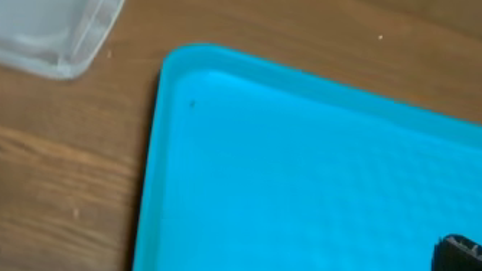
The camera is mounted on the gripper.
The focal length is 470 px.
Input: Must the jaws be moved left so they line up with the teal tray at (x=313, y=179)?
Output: no
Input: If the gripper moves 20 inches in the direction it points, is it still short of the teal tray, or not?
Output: no
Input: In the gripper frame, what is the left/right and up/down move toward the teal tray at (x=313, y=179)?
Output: 2.7 inches to the right, 4.8 inches down
